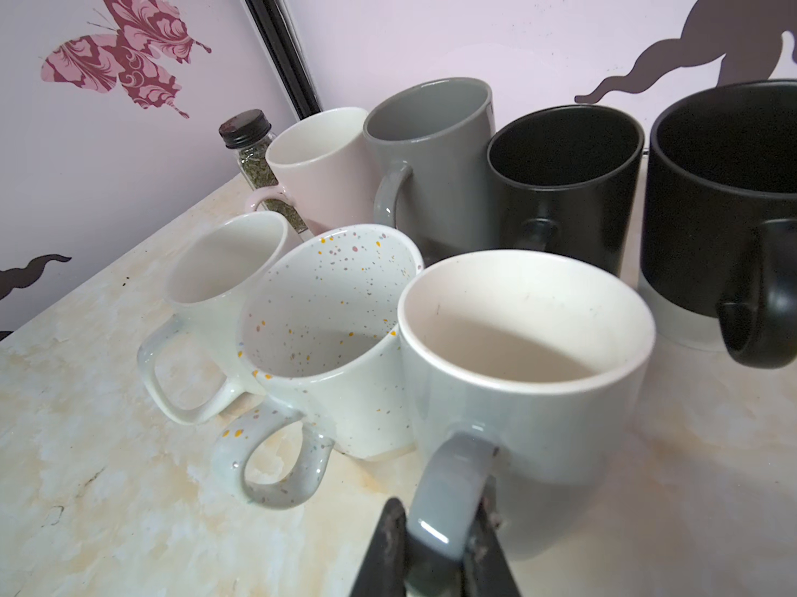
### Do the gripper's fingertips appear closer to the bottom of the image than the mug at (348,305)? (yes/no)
Yes.

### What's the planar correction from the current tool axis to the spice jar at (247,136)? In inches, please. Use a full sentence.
To center the spice jar at (247,136) on the tool axis, the gripper moves 6.2 in to the left and 2.7 in up.

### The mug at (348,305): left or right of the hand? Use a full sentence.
The mug at (348,305) lies to the gripper's left.

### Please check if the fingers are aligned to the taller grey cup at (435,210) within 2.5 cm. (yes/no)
No

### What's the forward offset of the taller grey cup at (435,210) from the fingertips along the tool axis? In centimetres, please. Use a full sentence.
The forward offset of the taller grey cup at (435,210) from the gripper's fingertips along the tool axis is 15.9 cm.

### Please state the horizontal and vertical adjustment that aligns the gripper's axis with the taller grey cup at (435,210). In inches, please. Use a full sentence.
To center the taller grey cup at (435,210) on the tool axis, the gripper moves 0.1 in to the right and 1.5 in up.

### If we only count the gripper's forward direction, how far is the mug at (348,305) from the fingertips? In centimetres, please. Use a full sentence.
Depth-wise, along the approach, the mug at (348,305) lies in front of the fingers by 13.2 cm.

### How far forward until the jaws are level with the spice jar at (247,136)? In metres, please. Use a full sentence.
Ignoring sideways offset, the spice jar at (247,136) is ahead of the fingertips along the approach axis by 0.287 m.

